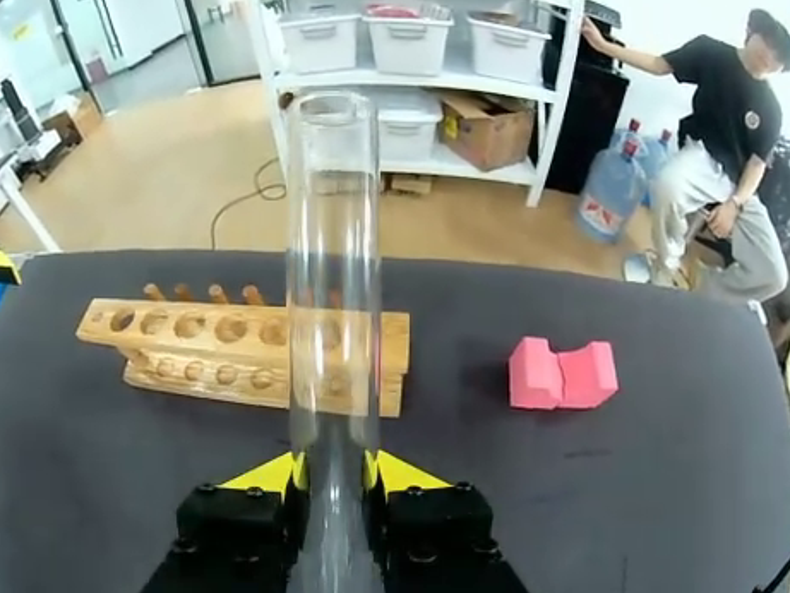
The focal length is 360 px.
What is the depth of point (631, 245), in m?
1.312
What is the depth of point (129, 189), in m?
1.902
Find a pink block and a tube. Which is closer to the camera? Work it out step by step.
Pink block: pixel (533, 369), depth ≈ 23.2 cm
Tube: pixel (331, 283), depth ≈ 9.4 cm
Comparison: 9.4 < 23.2
Closer to the camera: tube
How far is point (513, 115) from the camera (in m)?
1.156
